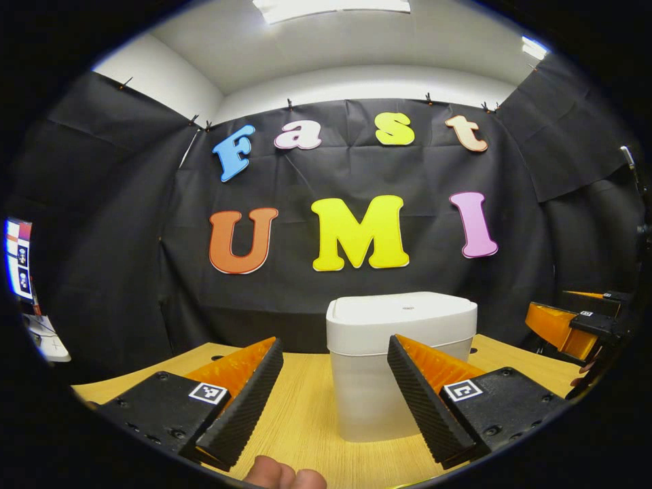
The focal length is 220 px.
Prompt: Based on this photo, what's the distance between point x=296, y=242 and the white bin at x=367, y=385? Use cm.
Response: 61.6 cm

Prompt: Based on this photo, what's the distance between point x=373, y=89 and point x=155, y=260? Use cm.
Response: 148.8 cm

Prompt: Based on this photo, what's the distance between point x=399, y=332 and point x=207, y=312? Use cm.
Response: 76.6 cm

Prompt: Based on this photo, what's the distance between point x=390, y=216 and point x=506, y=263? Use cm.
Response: 49.9 cm

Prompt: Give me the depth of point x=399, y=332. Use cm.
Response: 18.7 cm

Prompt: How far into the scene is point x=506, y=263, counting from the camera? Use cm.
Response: 60.0 cm

